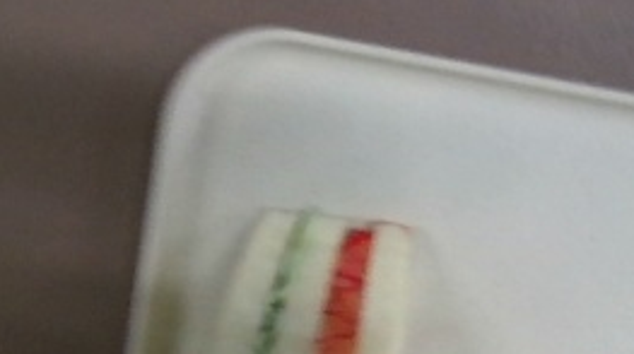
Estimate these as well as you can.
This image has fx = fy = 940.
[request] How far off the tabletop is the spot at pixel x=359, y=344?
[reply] About 2.5 centimetres
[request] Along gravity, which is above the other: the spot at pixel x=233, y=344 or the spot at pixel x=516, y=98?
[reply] The spot at pixel x=233, y=344
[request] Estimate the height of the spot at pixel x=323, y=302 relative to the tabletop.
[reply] About 1.9 centimetres
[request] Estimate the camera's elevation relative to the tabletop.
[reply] About 29.3 centimetres
